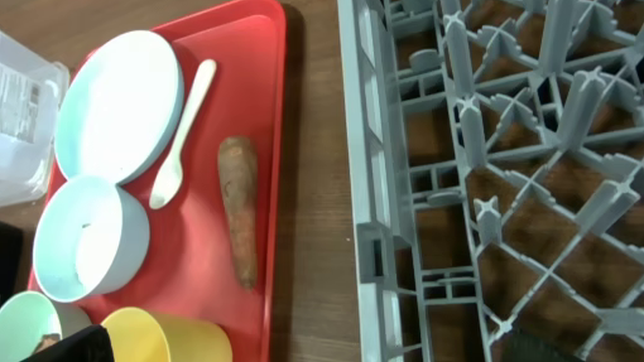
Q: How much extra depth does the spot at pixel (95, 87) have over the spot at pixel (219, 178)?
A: 0.103 m.
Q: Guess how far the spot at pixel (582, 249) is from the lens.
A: 0.248 m.
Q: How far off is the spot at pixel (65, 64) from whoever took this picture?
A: 0.537 m.
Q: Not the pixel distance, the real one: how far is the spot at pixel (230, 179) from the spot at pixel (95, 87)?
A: 0.265 m.
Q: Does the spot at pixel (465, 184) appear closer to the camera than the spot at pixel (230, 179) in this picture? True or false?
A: True.
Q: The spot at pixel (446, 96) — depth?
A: 0.295 m.
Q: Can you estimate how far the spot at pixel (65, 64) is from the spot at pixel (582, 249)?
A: 0.610 m.
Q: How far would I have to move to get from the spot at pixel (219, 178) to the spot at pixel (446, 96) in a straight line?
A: 0.206 m.
